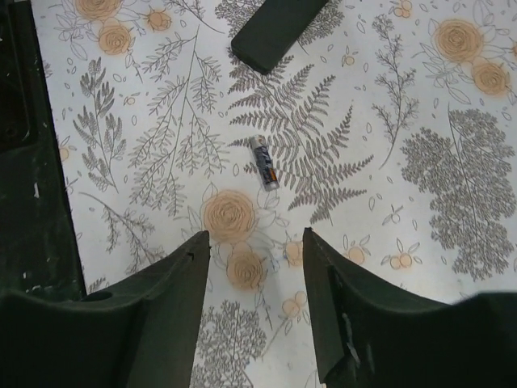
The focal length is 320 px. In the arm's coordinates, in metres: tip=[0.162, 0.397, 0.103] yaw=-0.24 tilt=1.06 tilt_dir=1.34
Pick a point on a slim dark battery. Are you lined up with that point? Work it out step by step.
Slim dark battery: at (262, 159)
Where the gripper would land if it went straight down: (257, 246)
Error right in the image ≈ 0.003 m
Error up in the image ≈ 0.065 m
Image right, in the arm's axes = (cos(yaw), sin(yaw)) = (cos(-0.24), sin(-0.24)) = (0.971, -0.238)
Image up, in the arm's axes = (-sin(yaw), cos(yaw)) = (0.238, 0.971)
Move = error right × image right + error up × image up = 0.003 × (0.971, -0.238) + 0.065 × (0.238, 0.971) = (0.018, 0.062) m
Target = tip + move = (0.162, 0.397) + (0.018, 0.062) = (0.180, 0.459) m
Distance to move = √(0.018² + 0.062²) = 0.065 m
Lined up (within 0.02 m)? 0.065 ≥ 0.02, so no
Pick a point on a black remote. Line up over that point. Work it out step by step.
Black remote: at (264, 40)
Where the gripper would land if it went straight down: (257, 246)
Error right in the image ≈ 0.004 m
Error up in the image ≈ 0.157 m
Image right, in the arm's axes = (cos(yaw), sin(yaw)) = (cos(-0.24), sin(-0.24)) = (0.971, -0.238)
Image up, in the arm's axes = (-sin(yaw), cos(yaw)) = (0.238, 0.971)
Move = error right × image right + error up × image up = 0.004 × (0.971, -0.238) + 0.157 × (0.238, 0.971) = (0.041, 0.151) m
Target = tip + move = (0.162, 0.397) + (0.041, 0.151) = (0.203, 0.548) m
Distance to move = √(0.041² + 0.151²) = 0.156 m
Lined up before moving (within 0.02 m)? 0.156 ≥ 0.02, so no
